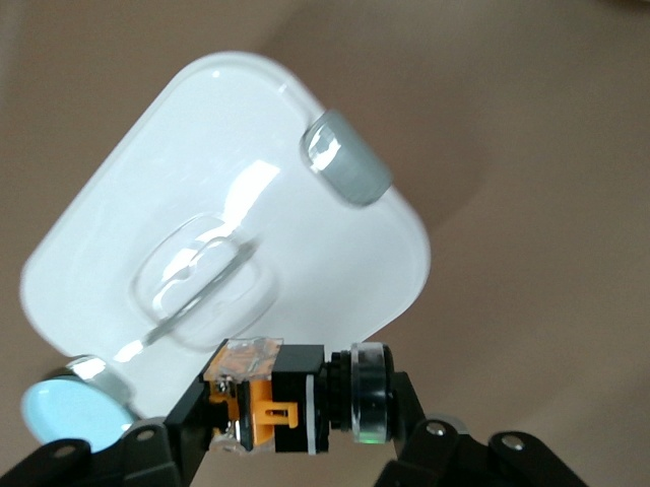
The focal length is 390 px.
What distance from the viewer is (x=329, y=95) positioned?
0.392m

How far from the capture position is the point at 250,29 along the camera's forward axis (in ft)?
1.241

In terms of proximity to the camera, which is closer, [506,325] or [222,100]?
[222,100]

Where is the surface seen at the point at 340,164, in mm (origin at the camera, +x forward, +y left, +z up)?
(259, -9, 53)

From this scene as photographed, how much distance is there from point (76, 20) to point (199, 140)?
25.9cm

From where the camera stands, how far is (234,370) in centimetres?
13.4

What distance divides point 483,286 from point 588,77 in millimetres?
230

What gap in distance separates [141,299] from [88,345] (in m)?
0.084

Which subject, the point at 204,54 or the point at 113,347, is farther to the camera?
the point at 204,54

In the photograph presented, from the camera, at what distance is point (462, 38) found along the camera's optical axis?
14.11 inches

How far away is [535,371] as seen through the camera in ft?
1.596

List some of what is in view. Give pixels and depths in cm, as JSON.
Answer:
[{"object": "orange switch", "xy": [270, 401], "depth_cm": 12.6}]

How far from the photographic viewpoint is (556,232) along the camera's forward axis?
0.416 m

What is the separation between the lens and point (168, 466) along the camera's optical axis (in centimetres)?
9.2

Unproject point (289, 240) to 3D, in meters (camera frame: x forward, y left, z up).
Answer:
(0.290, 0.027, 0.003)

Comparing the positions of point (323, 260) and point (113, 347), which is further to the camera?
point (113, 347)

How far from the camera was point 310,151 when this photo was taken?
10.21 inches

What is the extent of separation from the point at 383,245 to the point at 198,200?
0.454ft
